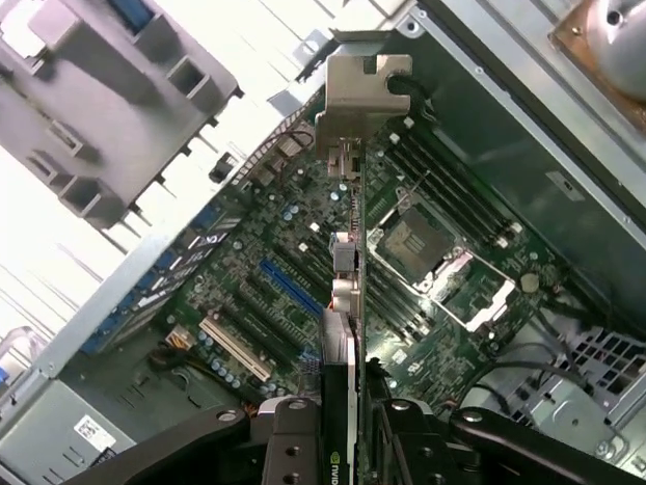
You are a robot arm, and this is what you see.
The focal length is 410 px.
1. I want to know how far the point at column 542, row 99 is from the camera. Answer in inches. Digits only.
17
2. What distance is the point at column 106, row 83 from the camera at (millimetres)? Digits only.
351
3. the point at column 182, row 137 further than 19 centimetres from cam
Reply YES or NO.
YES
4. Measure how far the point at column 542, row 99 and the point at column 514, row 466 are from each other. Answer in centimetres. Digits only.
44
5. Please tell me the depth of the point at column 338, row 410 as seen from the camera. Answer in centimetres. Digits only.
12
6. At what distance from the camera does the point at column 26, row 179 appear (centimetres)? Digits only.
41
